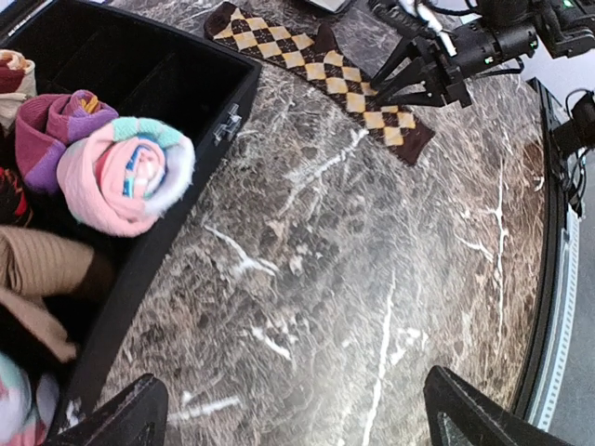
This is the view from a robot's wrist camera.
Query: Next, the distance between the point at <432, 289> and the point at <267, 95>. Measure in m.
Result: They're about 0.265 metres apart.
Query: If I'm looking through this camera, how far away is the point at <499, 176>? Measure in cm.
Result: It's about 38.6 centimetres away.
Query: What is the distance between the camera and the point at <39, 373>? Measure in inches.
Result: Maybe 6.2 inches.
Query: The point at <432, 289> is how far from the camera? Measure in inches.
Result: 11.8 inches or so.
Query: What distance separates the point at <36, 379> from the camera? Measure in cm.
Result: 15.3 centimetres.
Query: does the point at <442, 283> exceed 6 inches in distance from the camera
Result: Yes
